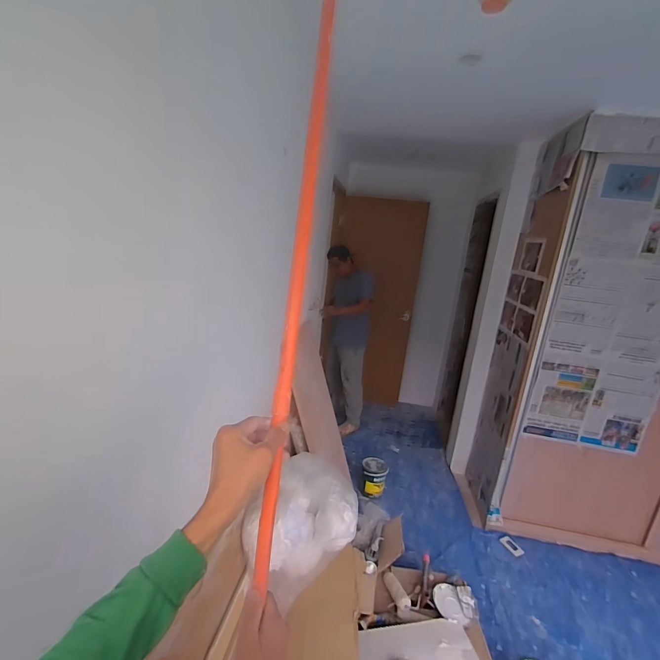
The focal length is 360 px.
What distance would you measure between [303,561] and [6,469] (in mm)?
955

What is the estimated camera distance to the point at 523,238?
2.423 meters

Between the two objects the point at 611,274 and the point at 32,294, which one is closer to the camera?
the point at 32,294

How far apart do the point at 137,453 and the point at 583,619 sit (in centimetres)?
233.1

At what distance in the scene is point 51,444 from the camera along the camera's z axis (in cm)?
60.8

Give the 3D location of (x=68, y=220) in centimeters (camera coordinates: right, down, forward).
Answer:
(-42.9, -18.1, 59.4)

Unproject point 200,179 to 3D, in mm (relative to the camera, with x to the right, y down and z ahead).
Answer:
(-286, -333, 799)

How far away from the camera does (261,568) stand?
18.90 inches

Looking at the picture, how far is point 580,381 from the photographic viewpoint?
6.909 feet

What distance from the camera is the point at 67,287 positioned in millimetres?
610

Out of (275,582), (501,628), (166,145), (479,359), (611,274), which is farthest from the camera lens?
(479,359)

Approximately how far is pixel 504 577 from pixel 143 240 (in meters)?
2.417

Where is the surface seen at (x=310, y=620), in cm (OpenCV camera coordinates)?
(-6.0, 91.0, 113.2)

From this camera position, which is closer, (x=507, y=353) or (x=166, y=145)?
(x=166, y=145)

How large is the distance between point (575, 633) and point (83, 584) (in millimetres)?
2212

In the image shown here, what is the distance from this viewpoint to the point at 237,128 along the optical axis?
827 mm

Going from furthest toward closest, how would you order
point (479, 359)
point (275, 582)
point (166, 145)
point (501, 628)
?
1. point (479, 359)
2. point (501, 628)
3. point (275, 582)
4. point (166, 145)

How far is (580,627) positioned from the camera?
5.862 feet

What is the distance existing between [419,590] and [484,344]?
1715 millimetres

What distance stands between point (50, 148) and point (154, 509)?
0.695 metres

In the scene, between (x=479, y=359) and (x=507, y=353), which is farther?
(x=479, y=359)

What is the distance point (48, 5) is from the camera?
1.682 ft

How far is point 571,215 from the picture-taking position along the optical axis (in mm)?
1910
